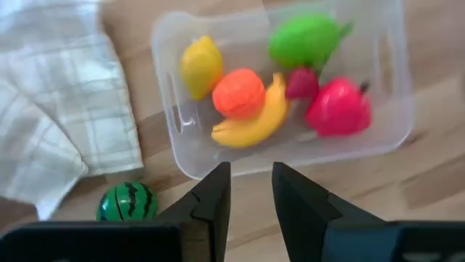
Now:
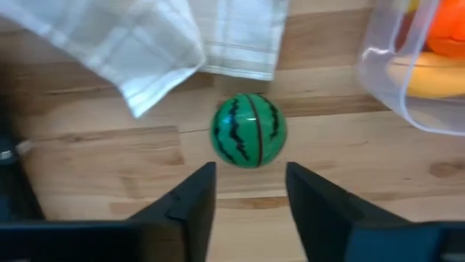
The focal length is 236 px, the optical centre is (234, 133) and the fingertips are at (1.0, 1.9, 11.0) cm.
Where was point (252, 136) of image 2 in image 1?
[117, 215]
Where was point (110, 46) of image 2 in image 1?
[18, 179]
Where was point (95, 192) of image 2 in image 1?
out of view
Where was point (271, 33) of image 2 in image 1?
[127, 137]
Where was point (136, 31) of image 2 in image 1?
[33, 165]
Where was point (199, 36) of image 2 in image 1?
[77, 154]
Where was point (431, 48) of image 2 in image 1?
[226, 116]
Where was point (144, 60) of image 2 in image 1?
[45, 180]
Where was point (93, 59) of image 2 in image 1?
[10, 191]
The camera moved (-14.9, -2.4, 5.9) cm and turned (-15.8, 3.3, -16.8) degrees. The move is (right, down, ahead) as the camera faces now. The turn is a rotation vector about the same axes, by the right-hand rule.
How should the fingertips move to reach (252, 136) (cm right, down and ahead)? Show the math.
Match in image 1: (117, 215)
Lens distortion: small
Corrected for the turn = (117, 215) rotated by (15.8, -3.3, 16.8) degrees = (95, 111)
Parallax in x = 95 - 252 = -157 px
Pixels from centre = 95 - 234 = -139 px
Depth = (focal length * move right - pixels from centre * move ahead) / parallax = (236 * (-14.9) - (-139) * 5.9) / (-157) = (-3516.4 - (-820.1)) / (-157) = -2696.3 / (-157) = 17.2 cm
Right of the camera = (x - centre x) * depth / focal length = (252 - 234) * 17.2 / 236 = 1.3 cm
Down from the camera = (y - centre y) * depth / focal length = (136 - 133) * 17.2 / 236 = 0.2 cm
Offset = (right, down, depth) - fingertips = (1.3, 0.2, 17.2) - (1.0, 1.9, 11.0) = (0.3, -1.7, 6.2) cm
Between the fingers? no
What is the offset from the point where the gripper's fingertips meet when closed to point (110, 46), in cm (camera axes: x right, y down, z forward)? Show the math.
Match in image 1: (18, 179)
Lens distortion: small
Corrected for the turn = (18, 179) rotated by (15.8, -3.3, 16.8) degrees = (-8, 43)
Parallax in x = -8 - 110 = -118 px
Pixels from centre = -8 - 234 = -242 px
Depth = (focal length * move right - pixels from centre * move ahead) / parallax = (236 * (-14.9) - (-242) * 5.9) / (-118) = (-3516.4 - (-1427.8)) / (-118) = -2088.6 / (-118) = 17.7 cm
Right of the camera = (x - centre x) * depth / focal length = (110 - 234) * 17.7 / 236 = -9.3 cm
Down from the camera = (y - centre y) * depth / focal length = (46 - 133) * 17.7 / 236 = -6.5 cm
Offset = (right, down, depth) - fingertips = (-9.3, -6.5, 17.7) - (1.0, 1.9, 11.0) = (-10.3, -8.4, 6.7) cm
Between the fingers? no
